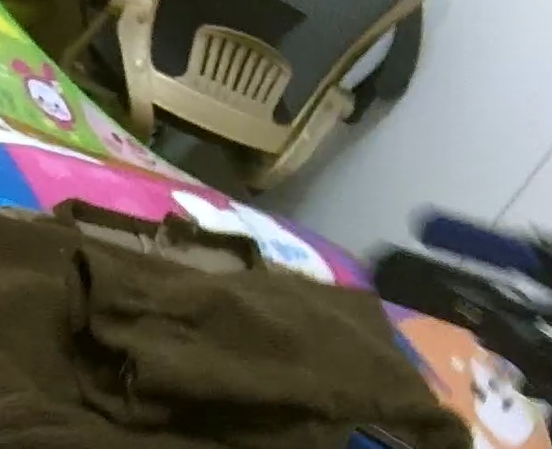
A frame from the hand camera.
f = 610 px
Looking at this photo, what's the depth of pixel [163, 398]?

Along the camera's viewing axis, pixel [163, 398] is 9 in out.

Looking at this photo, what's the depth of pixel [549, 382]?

Along the camera's viewing axis, pixel [549, 382] is 6 in out.

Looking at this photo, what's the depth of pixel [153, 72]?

Along the camera's viewing axis, pixel [153, 72] is 37 in out.

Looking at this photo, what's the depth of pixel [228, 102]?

Along the camera's viewing axis, pixel [228, 102] is 40 in out.

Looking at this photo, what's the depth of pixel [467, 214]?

Along the camera's viewing axis, pixel [467, 214] is 38 in out.

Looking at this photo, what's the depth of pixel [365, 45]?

Along the camera's viewing axis, pixel [365, 45] is 43 in out.

